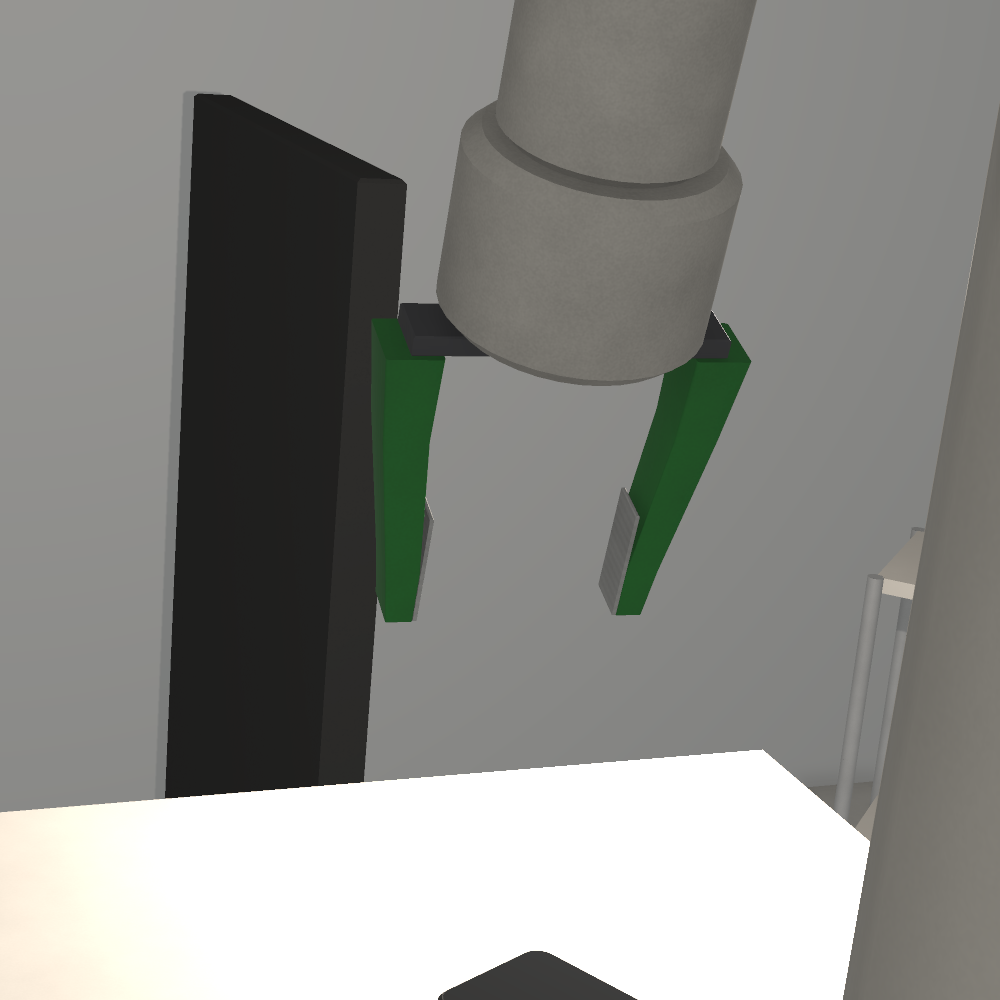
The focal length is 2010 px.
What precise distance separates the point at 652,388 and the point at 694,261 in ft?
8.39

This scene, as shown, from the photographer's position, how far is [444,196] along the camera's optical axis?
9.283 ft

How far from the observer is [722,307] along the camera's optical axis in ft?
9.98

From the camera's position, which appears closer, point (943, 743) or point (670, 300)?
point (943, 743)

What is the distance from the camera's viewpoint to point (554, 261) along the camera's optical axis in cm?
48.4

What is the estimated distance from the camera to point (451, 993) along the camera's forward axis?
0.83 m

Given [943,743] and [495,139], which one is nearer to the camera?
[943,743]

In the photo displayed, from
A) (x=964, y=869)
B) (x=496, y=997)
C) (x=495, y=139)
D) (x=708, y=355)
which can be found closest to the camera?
(x=964, y=869)

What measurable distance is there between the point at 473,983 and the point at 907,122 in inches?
96.04

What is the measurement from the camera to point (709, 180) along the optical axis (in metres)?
0.49

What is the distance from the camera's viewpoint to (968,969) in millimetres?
173

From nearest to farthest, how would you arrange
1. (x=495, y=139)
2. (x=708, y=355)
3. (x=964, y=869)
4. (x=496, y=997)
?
(x=964, y=869) → (x=495, y=139) → (x=708, y=355) → (x=496, y=997)

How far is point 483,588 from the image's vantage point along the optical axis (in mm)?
3039

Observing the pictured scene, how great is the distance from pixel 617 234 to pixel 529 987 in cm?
44.9

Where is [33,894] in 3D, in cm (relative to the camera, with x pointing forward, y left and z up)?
(89.4, 20.8, -17.6)

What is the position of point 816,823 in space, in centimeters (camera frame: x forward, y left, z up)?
(103.5, -16.3, -16.7)

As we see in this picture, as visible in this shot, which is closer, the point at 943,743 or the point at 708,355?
the point at 943,743

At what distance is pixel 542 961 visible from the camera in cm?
86.0

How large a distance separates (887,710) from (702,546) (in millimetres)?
1200

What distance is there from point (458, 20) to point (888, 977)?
105.18 inches

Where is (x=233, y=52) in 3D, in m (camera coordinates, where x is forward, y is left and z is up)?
(2.663, 0.354, 0.594)

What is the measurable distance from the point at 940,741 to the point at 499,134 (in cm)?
34.1

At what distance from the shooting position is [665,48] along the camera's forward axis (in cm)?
45.9
